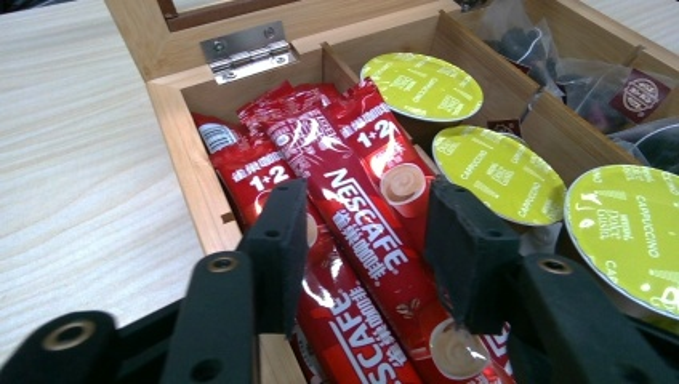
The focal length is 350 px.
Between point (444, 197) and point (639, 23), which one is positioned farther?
point (639, 23)

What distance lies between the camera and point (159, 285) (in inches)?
6.73

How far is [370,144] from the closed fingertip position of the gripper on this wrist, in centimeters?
2.8

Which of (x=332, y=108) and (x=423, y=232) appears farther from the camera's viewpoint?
(x=332, y=108)

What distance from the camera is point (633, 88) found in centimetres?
16.2

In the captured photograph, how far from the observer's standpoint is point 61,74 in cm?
26.0

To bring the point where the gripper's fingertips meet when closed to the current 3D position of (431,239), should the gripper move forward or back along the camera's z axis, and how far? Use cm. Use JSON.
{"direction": "back", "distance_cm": 2.2}

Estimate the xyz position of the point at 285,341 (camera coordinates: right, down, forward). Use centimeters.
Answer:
(-1.3, 3.6, 8.3)

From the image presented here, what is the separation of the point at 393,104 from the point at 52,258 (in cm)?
18.7

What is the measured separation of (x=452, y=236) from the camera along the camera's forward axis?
0.08 meters

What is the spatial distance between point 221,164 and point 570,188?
0.12m

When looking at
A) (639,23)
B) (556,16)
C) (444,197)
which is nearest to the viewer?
(444,197)

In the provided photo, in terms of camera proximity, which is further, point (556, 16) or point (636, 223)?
point (556, 16)

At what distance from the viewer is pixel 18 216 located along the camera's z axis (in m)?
0.19

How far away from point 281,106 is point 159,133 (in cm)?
12.8

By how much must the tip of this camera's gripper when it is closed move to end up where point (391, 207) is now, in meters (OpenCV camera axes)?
(0.007, -0.003, 0.001)

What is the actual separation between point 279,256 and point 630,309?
0.328ft

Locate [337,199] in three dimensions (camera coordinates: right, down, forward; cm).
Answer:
(-0.1, 0.2, 10.9)

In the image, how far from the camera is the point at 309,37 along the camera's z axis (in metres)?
0.17

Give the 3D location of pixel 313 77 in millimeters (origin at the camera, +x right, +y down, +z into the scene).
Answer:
(-13, -55, 167)

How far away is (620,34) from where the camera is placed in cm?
17.6

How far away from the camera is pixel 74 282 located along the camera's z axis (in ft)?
0.56

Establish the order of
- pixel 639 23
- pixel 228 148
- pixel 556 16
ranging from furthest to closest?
pixel 639 23 > pixel 556 16 > pixel 228 148

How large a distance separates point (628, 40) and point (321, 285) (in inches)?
7.72

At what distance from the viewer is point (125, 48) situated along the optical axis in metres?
0.28

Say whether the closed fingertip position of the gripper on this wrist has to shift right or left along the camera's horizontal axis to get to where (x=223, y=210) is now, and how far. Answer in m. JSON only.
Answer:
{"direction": "left", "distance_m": 0.046}

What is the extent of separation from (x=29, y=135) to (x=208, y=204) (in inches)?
7.89
